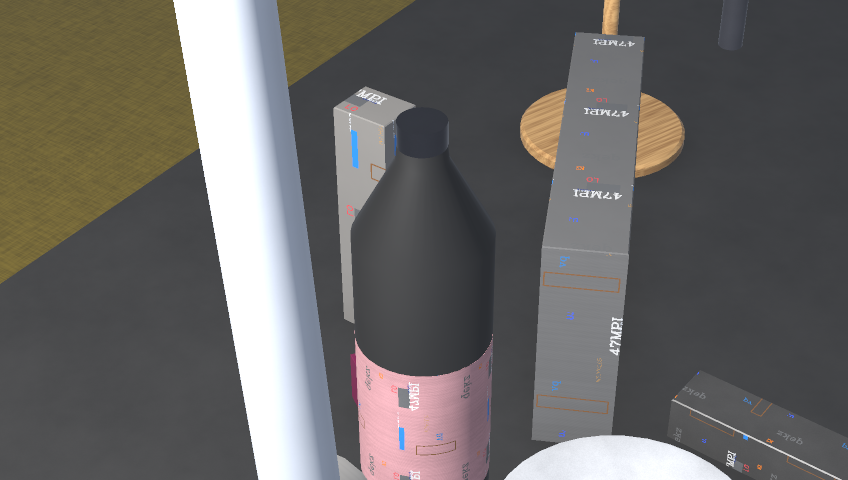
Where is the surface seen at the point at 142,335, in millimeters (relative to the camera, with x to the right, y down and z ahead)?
(-226, 77, 1146)

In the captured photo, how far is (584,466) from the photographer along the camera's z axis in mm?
1010

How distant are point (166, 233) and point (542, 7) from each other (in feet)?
1.835

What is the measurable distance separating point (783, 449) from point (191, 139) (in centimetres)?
171.6

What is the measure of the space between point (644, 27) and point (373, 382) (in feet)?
2.594

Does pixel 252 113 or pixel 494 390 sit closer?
pixel 252 113

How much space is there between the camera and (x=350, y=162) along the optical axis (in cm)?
106.1

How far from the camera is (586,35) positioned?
1.177 metres

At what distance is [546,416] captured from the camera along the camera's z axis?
103.1 centimetres

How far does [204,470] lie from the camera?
1.025 metres

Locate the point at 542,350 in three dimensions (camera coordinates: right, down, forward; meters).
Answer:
(0.083, 0.077, 0.995)

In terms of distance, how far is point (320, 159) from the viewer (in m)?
1.353

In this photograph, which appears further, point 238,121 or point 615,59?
point 615,59

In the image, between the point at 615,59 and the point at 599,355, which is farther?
the point at 615,59

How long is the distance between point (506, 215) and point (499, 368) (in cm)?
20.6

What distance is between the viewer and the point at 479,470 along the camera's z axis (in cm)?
94.7

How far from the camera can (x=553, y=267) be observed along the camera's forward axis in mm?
951
